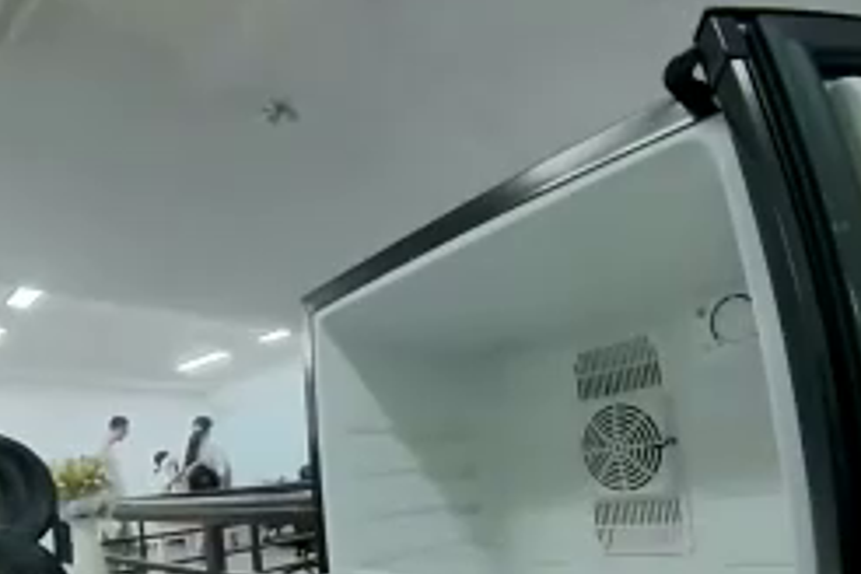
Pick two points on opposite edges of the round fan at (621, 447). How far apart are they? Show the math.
Physical span ≈ 7.7 cm
Endpoints: (585, 429), (661, 467)
Apparent span = √((661 − 585)² + (467 − 429)²) = 85 px
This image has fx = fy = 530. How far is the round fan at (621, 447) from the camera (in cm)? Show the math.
Depth = focal length × physical span ÷ apparent span = 530 × 7.7 ÷ 85 = 48.0 cm
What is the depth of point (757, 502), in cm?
38.2
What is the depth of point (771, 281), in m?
0.19
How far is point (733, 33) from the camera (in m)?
0.18
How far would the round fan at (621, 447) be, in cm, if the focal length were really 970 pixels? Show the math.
Depth = focal length × physical span ÷ apparent span = 970 × 7.7 ÷ 85 = 87.9 cm
